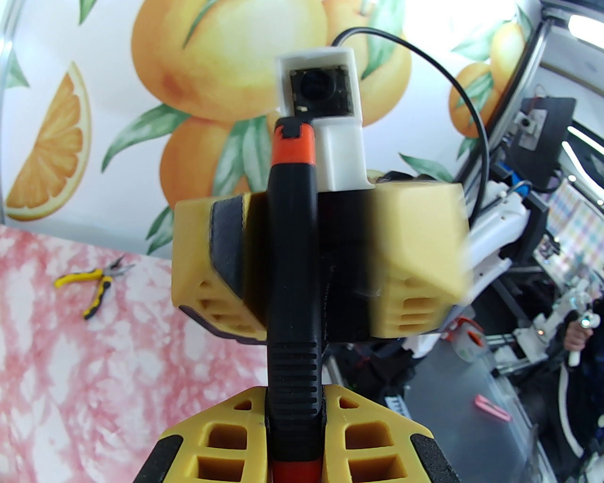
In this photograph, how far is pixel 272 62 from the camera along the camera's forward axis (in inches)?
17.65

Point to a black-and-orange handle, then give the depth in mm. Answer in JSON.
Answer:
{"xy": [292, 283], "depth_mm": 77}

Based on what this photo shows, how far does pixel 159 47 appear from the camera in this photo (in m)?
0.384

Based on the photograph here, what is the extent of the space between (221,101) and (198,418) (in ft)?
1.629

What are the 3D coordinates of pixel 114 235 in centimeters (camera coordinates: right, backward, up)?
(-36.3, -56.8, 1.6)

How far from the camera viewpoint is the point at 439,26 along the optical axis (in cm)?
44.4

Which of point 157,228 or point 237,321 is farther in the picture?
point 157,228

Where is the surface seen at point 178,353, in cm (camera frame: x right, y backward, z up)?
(-17.5, -43.5, -16.6)

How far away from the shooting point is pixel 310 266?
7.8cm

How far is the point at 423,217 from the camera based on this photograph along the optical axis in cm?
7.0

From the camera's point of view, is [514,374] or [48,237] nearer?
[48,237]

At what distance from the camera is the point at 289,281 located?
7.7 centimetres

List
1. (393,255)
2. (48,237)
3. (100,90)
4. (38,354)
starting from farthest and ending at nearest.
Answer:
(48,237), (100,90), (38,354), (393,255)

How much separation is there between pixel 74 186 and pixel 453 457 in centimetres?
88.6

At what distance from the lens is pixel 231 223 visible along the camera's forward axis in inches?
2.91

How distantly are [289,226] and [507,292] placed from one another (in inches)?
138.97

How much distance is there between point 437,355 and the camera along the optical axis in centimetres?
67.5

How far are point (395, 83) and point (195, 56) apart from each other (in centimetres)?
35.5
